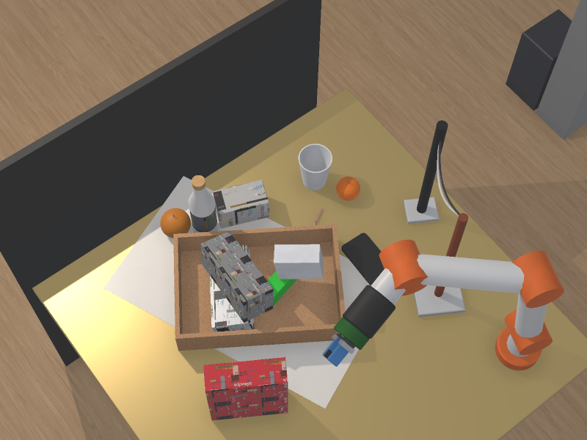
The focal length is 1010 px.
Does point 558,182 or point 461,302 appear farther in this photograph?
point 558,182

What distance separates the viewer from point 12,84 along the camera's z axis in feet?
11.87

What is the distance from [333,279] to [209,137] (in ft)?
1.79

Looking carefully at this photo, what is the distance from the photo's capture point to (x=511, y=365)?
224.9cm

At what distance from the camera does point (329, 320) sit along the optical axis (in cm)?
231.8

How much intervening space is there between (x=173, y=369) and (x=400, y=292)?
61.2cm

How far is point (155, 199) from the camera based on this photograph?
2699 millimetres

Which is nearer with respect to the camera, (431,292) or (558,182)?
(431,292)

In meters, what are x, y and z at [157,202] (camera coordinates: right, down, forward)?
(-0.367, -0.049, 2.716)

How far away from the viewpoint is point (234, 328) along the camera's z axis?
2275 mm

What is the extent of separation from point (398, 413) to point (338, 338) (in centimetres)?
35.9

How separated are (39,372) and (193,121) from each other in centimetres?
106.9

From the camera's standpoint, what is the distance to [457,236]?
81.16 inches

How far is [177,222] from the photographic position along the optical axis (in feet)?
7.76

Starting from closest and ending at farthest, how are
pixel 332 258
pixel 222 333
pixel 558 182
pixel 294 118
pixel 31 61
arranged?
1. pixel 222 333
2. pixel 332 258
3. pixel 294 118
4. pixel 558 182
5. pixel 31 61

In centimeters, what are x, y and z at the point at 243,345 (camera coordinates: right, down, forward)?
(-11.2, 28.6, 228.5)

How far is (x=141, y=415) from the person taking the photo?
7.263 ft
